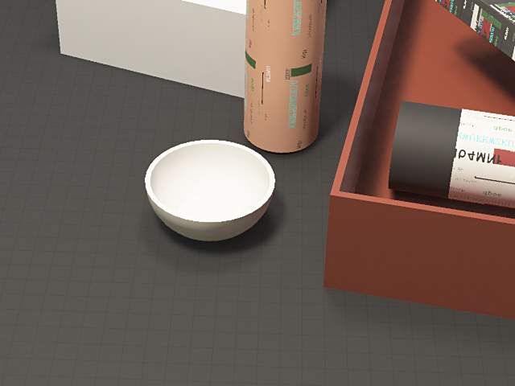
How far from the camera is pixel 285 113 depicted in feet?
2.835

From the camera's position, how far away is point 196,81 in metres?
0.949

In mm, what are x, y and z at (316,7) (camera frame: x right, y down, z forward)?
(38, -120, 820)

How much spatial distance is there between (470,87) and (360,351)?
288 millimetres

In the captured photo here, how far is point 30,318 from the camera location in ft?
2.506

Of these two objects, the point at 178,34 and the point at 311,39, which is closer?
the point at 311,39

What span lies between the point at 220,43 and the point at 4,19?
205mm

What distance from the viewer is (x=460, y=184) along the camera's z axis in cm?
82.0

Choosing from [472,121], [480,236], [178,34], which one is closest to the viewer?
[480,236]

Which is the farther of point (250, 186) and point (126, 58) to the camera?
point (126, 58)

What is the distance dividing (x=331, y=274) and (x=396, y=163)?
0.301 ft

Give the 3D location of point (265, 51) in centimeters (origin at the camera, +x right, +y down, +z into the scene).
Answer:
(0.6, -9.3, 83.6)

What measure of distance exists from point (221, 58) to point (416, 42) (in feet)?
0.558

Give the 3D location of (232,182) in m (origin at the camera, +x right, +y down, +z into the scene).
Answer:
(-0.016, -0.007, 0.850)

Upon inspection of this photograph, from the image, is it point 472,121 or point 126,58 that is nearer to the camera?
point 472,121

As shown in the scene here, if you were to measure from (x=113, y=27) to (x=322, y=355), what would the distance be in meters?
0.332

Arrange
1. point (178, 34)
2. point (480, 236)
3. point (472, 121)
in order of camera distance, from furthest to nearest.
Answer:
point (178, 34) > point (472, 121) > point (480, 236)

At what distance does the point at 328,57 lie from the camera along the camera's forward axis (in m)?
0.988

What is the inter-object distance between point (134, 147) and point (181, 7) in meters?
0.108

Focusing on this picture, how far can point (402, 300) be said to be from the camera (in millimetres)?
782

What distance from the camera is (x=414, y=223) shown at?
74.2 cm

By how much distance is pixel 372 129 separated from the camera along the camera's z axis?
0.912 metres

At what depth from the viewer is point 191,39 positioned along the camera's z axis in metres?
0.927
